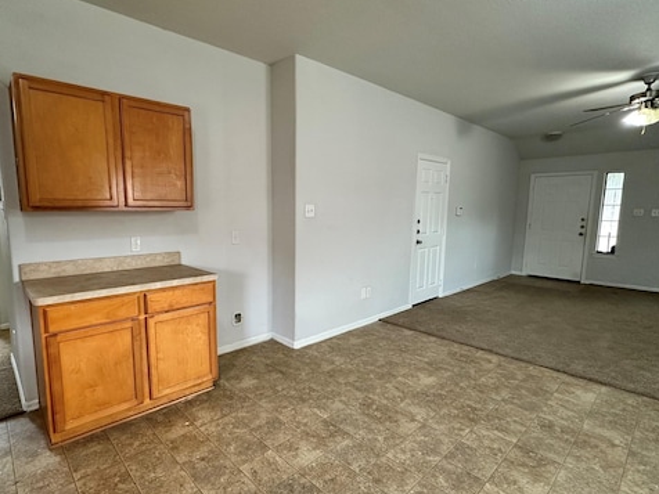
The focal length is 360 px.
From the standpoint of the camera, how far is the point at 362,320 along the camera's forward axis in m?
4.11

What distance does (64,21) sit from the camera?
2.12 m

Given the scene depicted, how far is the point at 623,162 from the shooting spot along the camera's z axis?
673 cm

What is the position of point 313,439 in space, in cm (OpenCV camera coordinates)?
(-11, 115, 209)

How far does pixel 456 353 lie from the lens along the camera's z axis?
137 inches

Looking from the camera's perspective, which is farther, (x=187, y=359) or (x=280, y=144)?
(x=280, y=144)

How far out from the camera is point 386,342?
12.0 ft

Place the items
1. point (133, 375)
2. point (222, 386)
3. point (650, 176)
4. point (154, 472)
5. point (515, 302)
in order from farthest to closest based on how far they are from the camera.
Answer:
point (650, 176) > point (515, 302) > point (222, 386) > point (133, 375) > point (154, 472)

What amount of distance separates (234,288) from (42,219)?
1.58 meters

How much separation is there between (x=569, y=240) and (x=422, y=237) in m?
3.88

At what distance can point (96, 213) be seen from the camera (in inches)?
90.2

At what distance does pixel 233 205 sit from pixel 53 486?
2257mm

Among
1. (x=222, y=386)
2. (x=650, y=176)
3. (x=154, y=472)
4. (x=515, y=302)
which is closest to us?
(x=154, y=472)

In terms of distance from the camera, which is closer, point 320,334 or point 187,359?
point 187,359

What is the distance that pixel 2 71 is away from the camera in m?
1.91

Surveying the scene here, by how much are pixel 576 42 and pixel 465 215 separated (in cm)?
308

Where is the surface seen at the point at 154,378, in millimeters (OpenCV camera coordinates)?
(-1166, 871, 2194)

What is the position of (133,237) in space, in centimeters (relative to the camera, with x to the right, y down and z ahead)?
(-148, -7, 251)

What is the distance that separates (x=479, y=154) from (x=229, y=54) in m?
4.48

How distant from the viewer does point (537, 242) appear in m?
7.60

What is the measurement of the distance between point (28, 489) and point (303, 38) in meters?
3.31

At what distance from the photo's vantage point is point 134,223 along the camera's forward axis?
8.21ft

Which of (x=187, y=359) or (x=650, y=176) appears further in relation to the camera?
(x=650, y=176)
